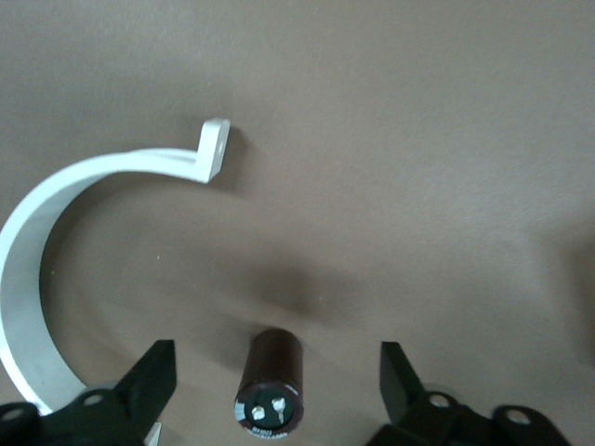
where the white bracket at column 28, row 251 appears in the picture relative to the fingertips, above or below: Above.
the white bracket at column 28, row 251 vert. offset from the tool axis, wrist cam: Up 50 millimetres.
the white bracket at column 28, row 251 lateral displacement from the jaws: Left 120 millimetres.
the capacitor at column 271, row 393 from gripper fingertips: 18 millimetres.
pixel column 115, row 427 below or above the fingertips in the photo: Below.
